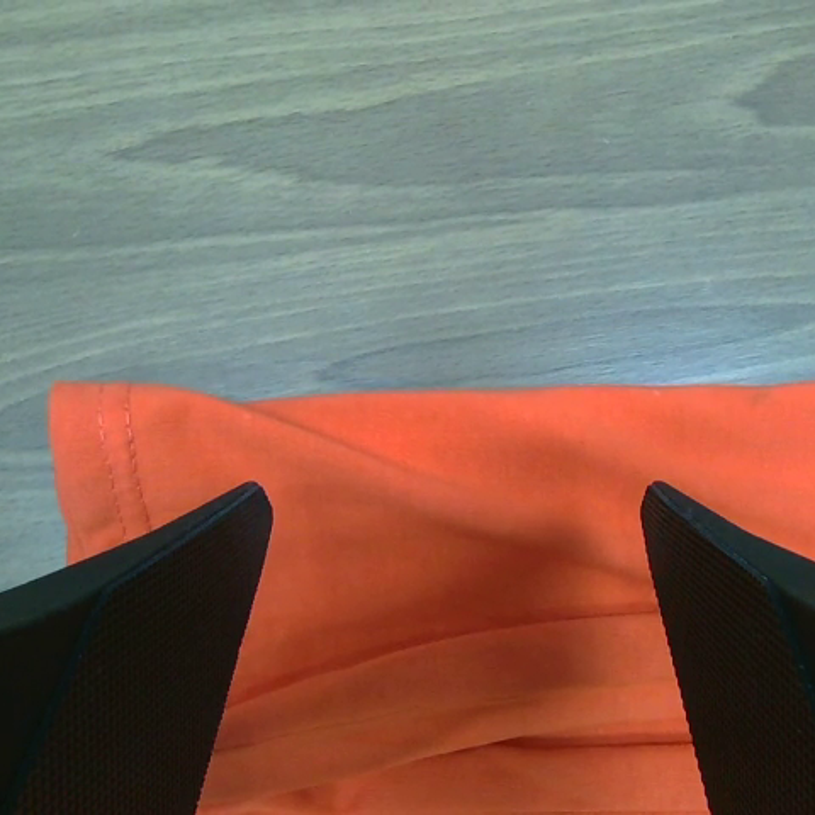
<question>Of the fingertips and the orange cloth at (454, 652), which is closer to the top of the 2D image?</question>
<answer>The fingertips</answer>
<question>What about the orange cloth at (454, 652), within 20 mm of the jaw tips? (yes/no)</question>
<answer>No</answer>
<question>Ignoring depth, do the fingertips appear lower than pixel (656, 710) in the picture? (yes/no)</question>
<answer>No</answer>
